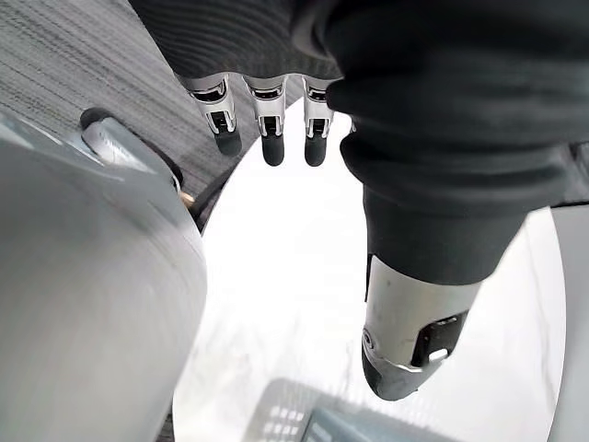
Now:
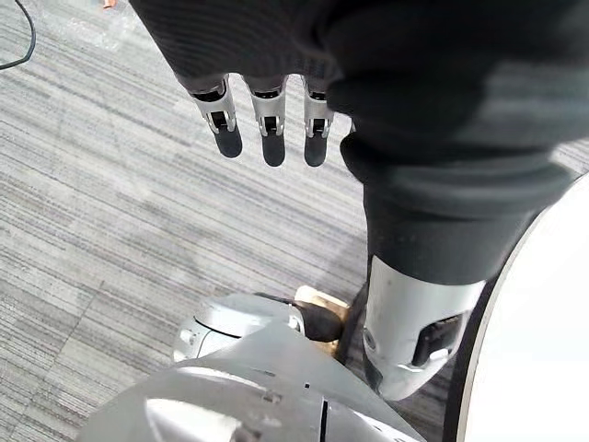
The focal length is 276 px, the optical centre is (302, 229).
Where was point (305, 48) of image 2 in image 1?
on the gripper
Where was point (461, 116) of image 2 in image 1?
on the gripper
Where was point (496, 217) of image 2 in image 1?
on the gripper
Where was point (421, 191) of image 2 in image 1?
on the gripper
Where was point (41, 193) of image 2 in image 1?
out of view
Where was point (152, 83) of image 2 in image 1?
out of view
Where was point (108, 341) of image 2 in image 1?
out of view
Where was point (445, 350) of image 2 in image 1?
on the gripper
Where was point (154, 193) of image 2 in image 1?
out of view
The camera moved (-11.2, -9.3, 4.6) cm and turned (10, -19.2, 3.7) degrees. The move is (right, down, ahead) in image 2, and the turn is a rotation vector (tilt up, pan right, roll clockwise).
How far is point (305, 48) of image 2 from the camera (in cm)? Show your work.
In image 1: it moves with the camera, so can't triangulate
Depth by eye: about 6.7 cm
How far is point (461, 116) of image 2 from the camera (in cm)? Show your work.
In image 1: it moves with the camera, so can't triangulate
Depth by eye: about 4.3 cm
